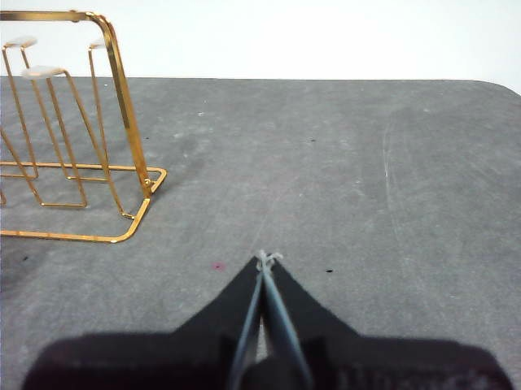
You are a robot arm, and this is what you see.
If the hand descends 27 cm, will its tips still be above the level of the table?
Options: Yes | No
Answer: No
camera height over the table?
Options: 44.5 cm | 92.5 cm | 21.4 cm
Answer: 21.4 cm
